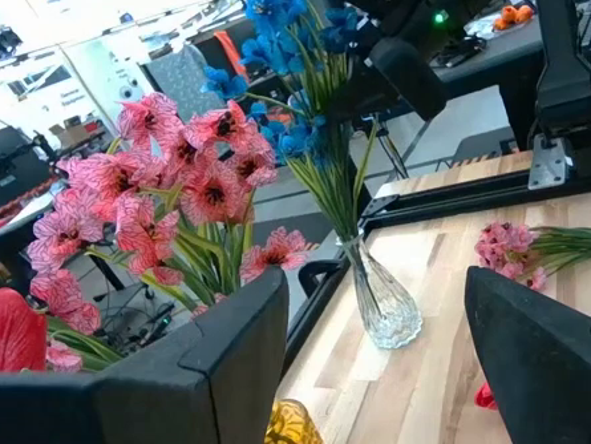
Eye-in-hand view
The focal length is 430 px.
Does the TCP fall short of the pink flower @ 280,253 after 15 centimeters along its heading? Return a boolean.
false
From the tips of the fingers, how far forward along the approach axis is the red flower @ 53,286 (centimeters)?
11.1
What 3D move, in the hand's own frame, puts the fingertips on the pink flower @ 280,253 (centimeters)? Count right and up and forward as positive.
-3.9, -3.6, 9.2
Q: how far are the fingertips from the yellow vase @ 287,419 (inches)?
12.3
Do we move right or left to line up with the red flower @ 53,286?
left
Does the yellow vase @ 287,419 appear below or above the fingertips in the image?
below
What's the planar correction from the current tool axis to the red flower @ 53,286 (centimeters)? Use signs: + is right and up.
-17.0, -6.6
